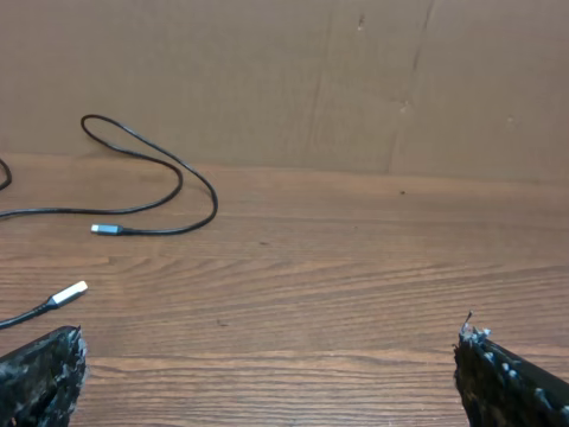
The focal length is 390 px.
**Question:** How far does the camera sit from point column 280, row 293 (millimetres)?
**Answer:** I'd estimate 367 millimetres.

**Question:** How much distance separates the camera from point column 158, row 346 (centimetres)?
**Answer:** Roughly 29.5 centimetres from the viewpoint.

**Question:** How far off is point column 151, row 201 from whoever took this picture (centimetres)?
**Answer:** 48.5 centimetres or so.

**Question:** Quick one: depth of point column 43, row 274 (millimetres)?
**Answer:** Roughly 346 millimetres.

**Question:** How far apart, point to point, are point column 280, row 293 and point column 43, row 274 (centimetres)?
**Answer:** Approximately 21.9 centimetres.

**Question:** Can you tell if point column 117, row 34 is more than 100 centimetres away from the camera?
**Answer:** no

